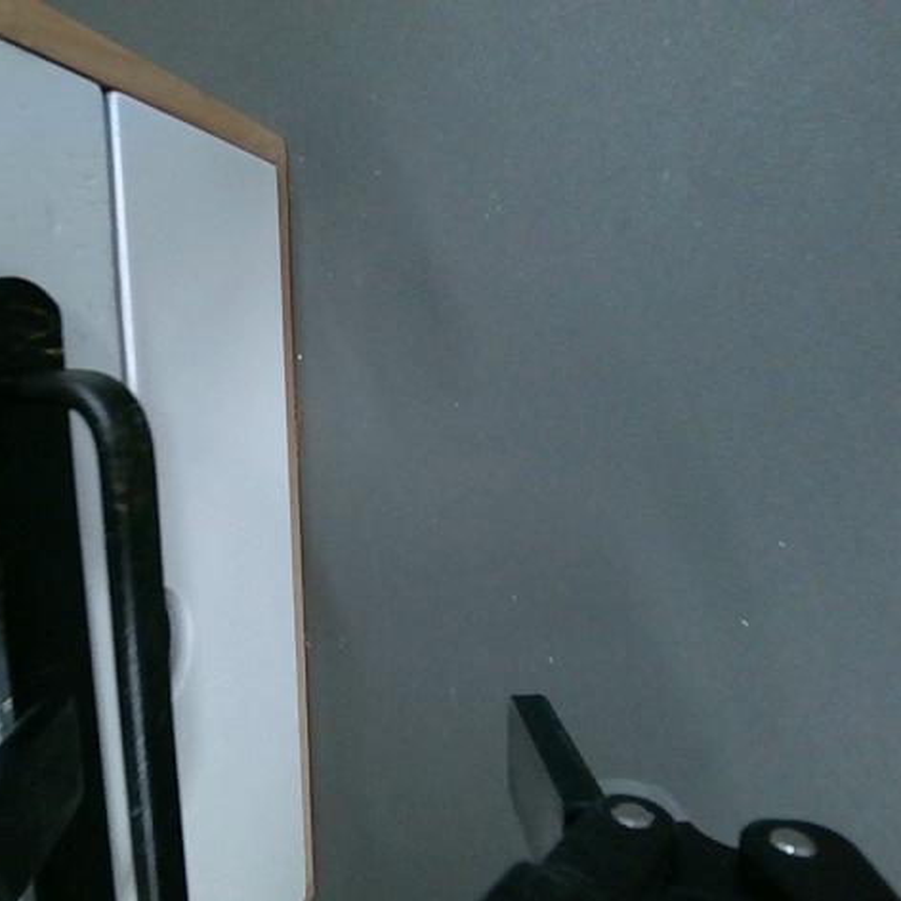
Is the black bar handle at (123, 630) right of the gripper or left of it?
Left
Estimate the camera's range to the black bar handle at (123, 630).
About 16.5 centimetres
